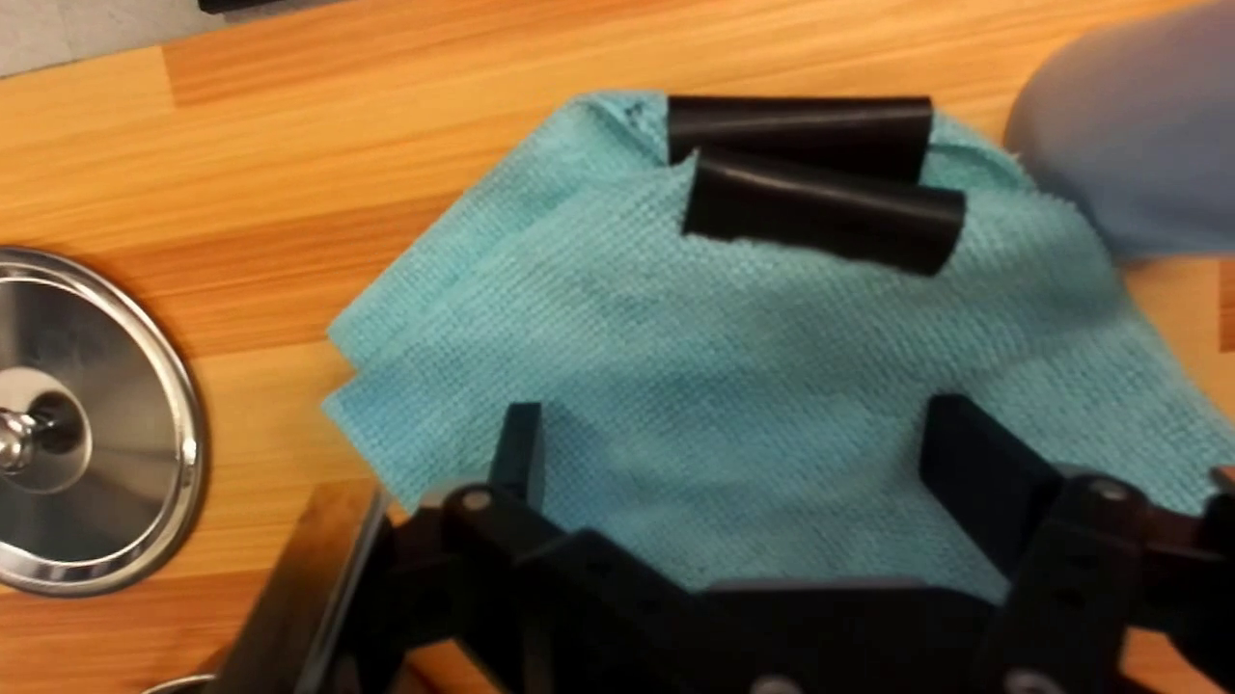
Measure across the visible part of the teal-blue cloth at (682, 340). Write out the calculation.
Actual size: about 18.3 cm
Edge pixels: (344, 313), (1187, 382)
Size in the image = sqrt((1187 - 344)^2 + (382 - 313)^2) = 846 px
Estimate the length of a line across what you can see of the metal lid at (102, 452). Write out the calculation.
Actual size: about 9.1 cm
Edge pixels: (102, 279), (102, 592)
Size in the image = 592 - 279 = 313 px
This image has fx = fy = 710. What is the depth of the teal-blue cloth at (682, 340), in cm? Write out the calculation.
Distance from the camera = focal length * actual size / size in the image = 710 * 18.3 / 846 = 15.4 cm
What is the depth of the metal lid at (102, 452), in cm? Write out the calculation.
Distance from the camera = focal length * actual size / size in the image = 710 * 9.1 / 313 = 20.6 cm
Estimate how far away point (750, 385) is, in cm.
16.0
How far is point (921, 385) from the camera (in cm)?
15.4
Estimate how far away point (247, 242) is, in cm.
18.1
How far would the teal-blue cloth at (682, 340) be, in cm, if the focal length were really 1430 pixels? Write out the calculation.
Distance from the camera = focal length * actual size / size in the image = 1430 * 18.3 / 846 = 30.9 cm
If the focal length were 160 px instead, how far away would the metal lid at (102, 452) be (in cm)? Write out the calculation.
Distance from the camera = focal length * actual size / size in the image = 160 * 9.1 / 313 = 4.7 cm
